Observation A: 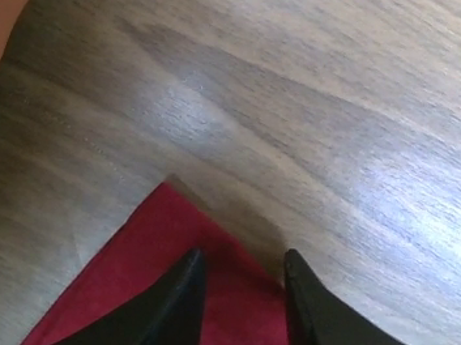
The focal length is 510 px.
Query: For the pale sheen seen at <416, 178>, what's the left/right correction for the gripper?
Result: The left-right offset of the pale sheen seen at <416, 178> with respect to the end effector is 2.0 in to the right.
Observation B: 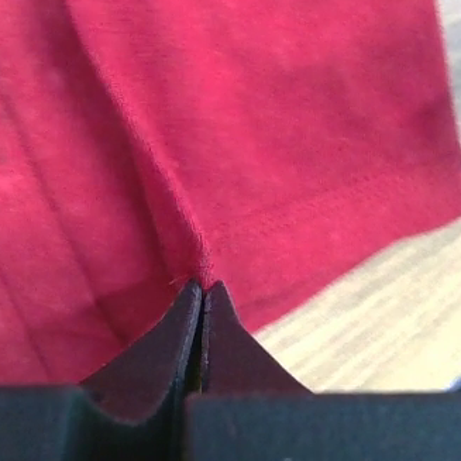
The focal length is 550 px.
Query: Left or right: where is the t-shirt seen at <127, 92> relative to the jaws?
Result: With respect to the fingers, the t-shirt seen at <127, 92> is located on the left.
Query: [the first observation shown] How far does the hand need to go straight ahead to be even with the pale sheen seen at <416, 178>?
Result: For the fingertips to be even with the pale sheen seen at <416, 178>, the arm must advance 0.7 in.
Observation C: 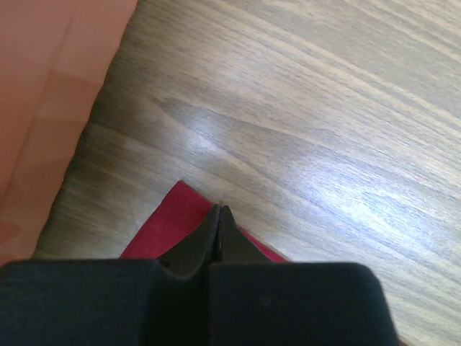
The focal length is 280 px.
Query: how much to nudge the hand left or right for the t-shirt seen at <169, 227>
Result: For the fingers to line up with the t-shirt seen at <169, 227>, the hand should shift 1.1 in to the left.
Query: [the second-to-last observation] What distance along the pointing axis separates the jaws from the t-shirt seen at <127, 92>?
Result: Projected onto the approach axis, the distance from the fingertips to the t-shirt seen at <127, 92> comes to 1.4 in.
